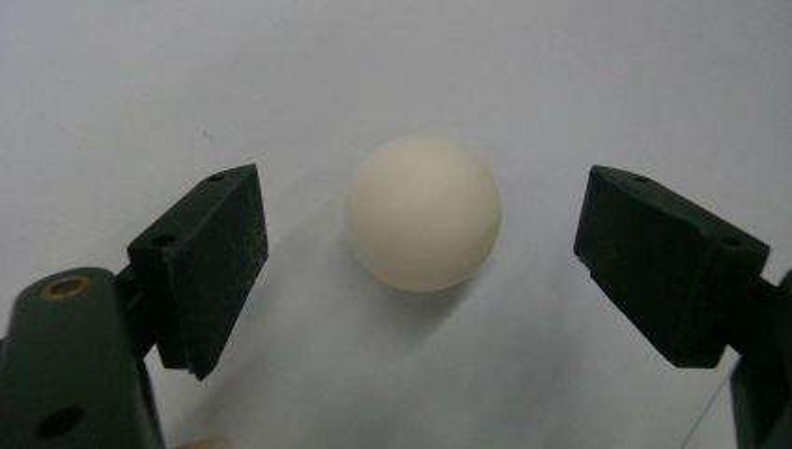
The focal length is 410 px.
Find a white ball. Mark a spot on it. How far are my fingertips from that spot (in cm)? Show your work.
Where the fingertips would meet: at (413, 207), depth ≈ 10.8 cm
White ball: at (421, 208), depth ≈ 8.7 cm
Forward = object depth - fingertip depth = 8.7 - 10.8 = -2.1 cm
Right of the fingertips ≈ 0.1 cm
Down from the fingertips ≈ 0.1 cm
Total distance = √(forward² + right² + down²) = √((-2.1)² + 0.1² + 0.1²) = 2.1 cm
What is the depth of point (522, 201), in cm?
13.2
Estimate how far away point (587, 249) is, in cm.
10.0
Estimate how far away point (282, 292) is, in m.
0.11
